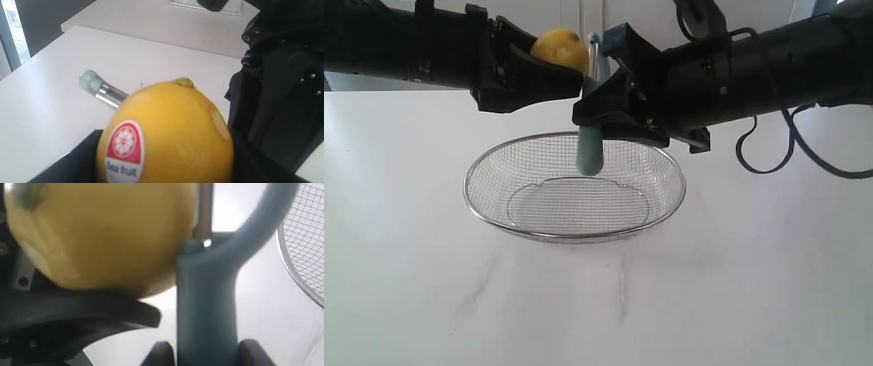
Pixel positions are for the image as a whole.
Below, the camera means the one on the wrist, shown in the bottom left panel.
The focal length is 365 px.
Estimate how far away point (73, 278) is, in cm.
10.5
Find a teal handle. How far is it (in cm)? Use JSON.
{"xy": [209, 338], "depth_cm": 10.1}
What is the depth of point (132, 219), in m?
0.10
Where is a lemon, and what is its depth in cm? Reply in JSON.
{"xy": [101, 204], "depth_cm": 9.7}
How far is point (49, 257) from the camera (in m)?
0.10
